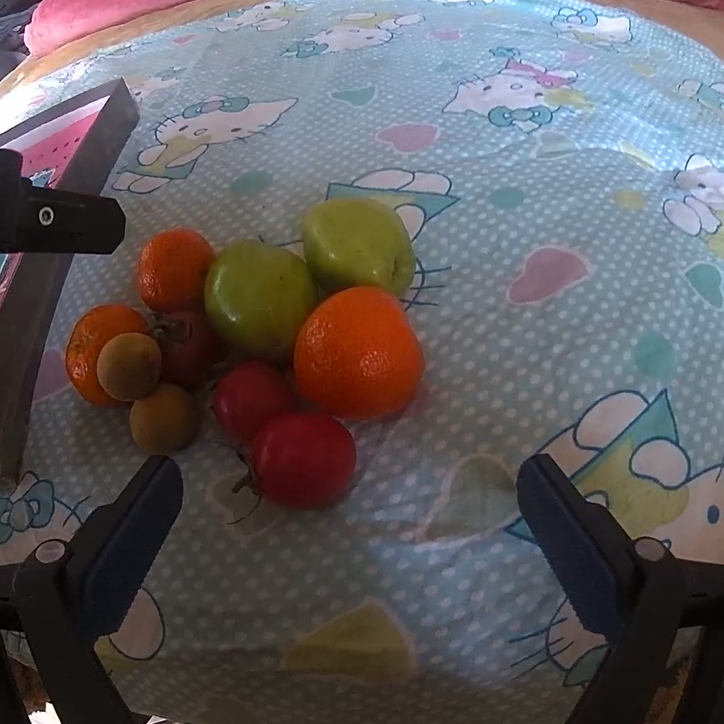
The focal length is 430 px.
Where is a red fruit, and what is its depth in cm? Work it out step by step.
Pixel: (252, 392)
Edge pixels: (218, 421), (283, 376)
Span in the image = √((283 − 218)² + (421 − 376)²) = 79 px
Real span ≈ 2.7 cm
Depth = focal length × real span ÷ span in the image = 430 × 2.7 ÷ 79 = 14.7 cm
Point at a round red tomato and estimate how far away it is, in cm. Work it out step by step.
Pixel: (303, 456)
Edge pixels: (250, 460), (356, 460)
Span in the image = 356 − 250 = 106 px
Real span ≈ 3.1 cm
Depth = focal length × real span ÷ span in the image = 430 × 3.1 ÷ 106 = 12.6 cm
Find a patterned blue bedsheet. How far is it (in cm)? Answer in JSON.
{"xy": [647, 291], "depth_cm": 14.7}
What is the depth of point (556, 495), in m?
0.085
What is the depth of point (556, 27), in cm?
31.1
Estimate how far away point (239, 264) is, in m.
0.156
